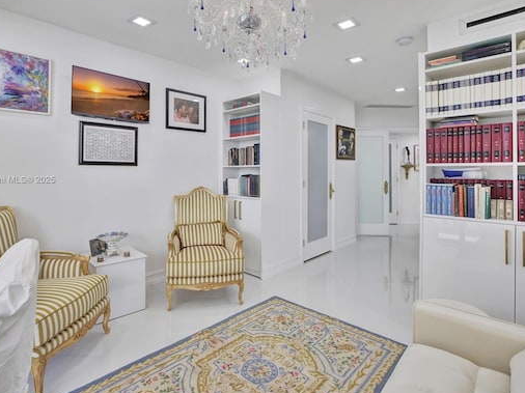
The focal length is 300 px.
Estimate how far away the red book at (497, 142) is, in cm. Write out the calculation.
Edges: (496, 123), (496, 162)
Physical size: about 29.1 cm
Size in pixels = 162 - 123 = 39 px
Distance from the camera = focal length * physical size / size in pixels = 300 * 29.1 / 39 = 223.8 cm
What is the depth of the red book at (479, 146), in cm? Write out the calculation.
Edges: (478, 125), (478, 162)
Physical size: about 29.0 cm
Size in pixels = 162 - 125 = 37 px
Distance from the camera = focal length * physical size / size in pixels = 300 * 29.0 / 37 = 235.1 cm
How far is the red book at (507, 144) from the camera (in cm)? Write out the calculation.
Edges: (507, 122), (507, 161)
Physical size: about 29.2 cm
Size in pixels = 161 - 122 = 39 px
Distance from the camera = focal length * physical size / size in pixels = 300 * 29.2 / 39 = 224.6 cm
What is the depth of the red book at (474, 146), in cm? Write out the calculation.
Edges: (474, 125), (474, 162)
Physical size: about 28.8 cm
Size in pixels = 162 - 125 = 37 px
Distance from the camera = focal length * physical size / size in pixels = 300 * 28.8 / 37 = 233.5 cm
